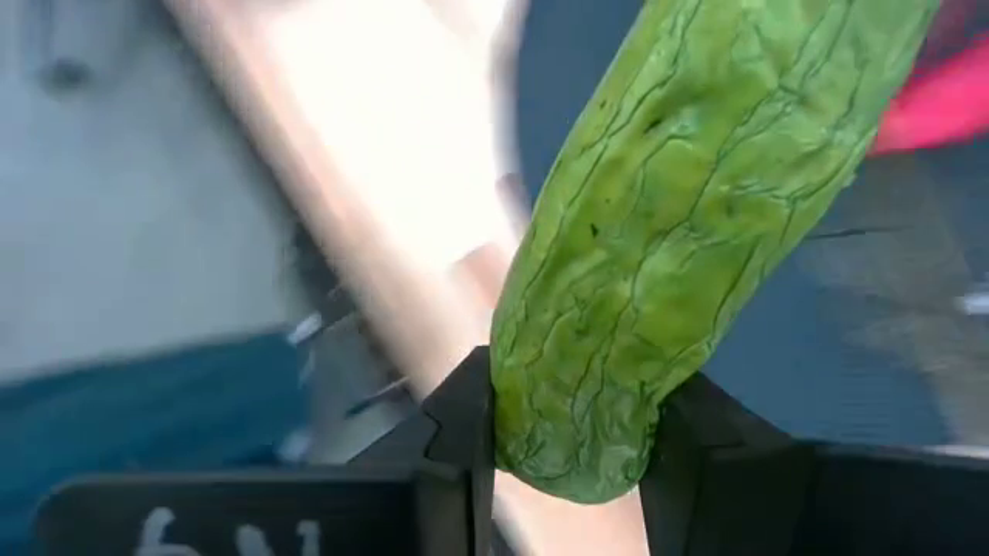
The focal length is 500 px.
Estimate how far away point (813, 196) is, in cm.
6.6
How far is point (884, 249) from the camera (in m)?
0.261
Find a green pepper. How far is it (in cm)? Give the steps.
Pixel: (680, 232)
Edges: (565, 144), (774, 267)
Apparent span = √((774 − 565)² + (267 − 144)²) = 243 px
True span ≈ 3.5 cm
Depth = focal length × true span / apparent span = 500 × 3.5 / 243 = 7.2 cm
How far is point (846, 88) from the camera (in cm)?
6.1
